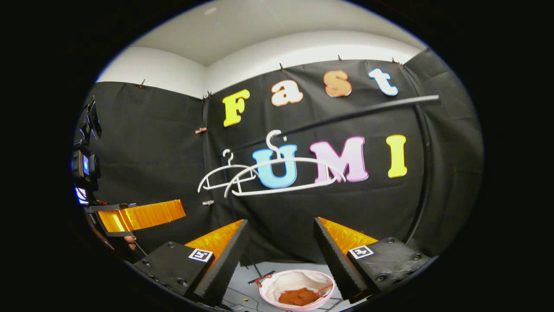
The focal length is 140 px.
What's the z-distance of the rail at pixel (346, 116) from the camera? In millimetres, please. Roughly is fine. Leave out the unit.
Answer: 763
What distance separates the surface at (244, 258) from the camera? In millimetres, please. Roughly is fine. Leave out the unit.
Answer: 955
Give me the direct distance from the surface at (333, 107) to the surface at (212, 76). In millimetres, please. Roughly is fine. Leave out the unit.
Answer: 1883
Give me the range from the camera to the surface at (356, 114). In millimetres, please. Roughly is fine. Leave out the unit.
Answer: 739
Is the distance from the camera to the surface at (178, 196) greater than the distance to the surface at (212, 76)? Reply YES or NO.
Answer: NO
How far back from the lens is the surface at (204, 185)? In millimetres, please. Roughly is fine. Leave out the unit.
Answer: 966
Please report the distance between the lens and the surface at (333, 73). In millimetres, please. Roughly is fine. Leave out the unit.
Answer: 770
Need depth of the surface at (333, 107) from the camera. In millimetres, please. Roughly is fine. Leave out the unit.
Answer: 787
